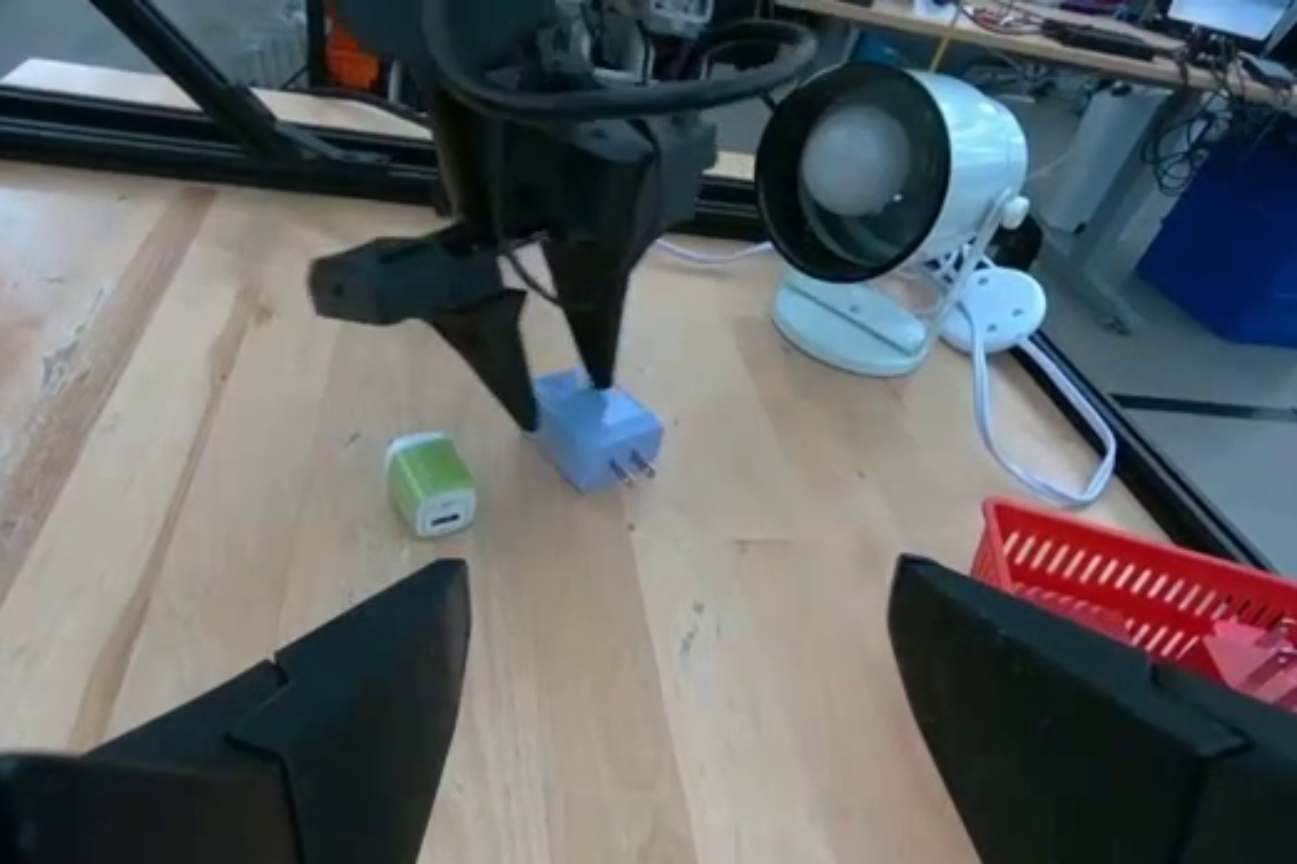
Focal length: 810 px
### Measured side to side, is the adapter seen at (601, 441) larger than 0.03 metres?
yep

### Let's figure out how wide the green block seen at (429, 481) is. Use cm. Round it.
4 centimetres

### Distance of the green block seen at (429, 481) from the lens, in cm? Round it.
32 centimetres

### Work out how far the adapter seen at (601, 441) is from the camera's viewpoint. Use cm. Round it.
35 centimetres

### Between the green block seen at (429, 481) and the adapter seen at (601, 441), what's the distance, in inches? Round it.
3 inches

